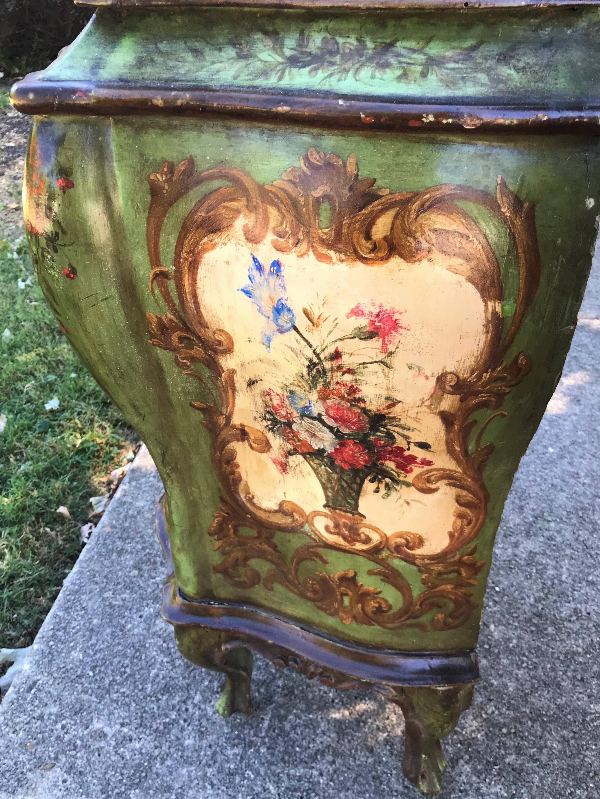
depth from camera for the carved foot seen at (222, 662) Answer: Its depth is about 91.1 cm.
